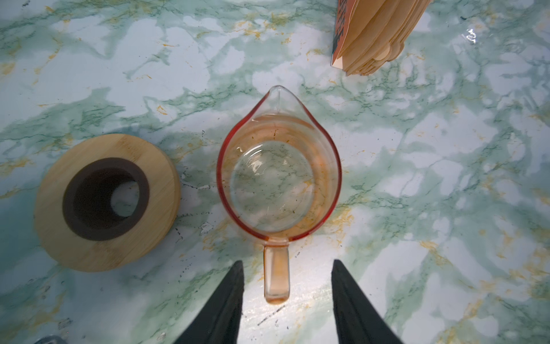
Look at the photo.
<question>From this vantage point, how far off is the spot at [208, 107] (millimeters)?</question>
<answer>~204 millimeters</answer>
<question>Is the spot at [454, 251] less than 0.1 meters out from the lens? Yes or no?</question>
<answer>no</answer>
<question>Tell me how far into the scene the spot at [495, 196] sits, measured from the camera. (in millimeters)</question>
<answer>~230 millimeters</answer>
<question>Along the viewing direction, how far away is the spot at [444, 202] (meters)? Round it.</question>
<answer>~0.22 meters</answer>
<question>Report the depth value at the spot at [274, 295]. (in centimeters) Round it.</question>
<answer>~11 centimeters</answer>
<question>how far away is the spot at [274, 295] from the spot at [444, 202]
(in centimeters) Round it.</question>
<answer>~22 centimeters</answer>
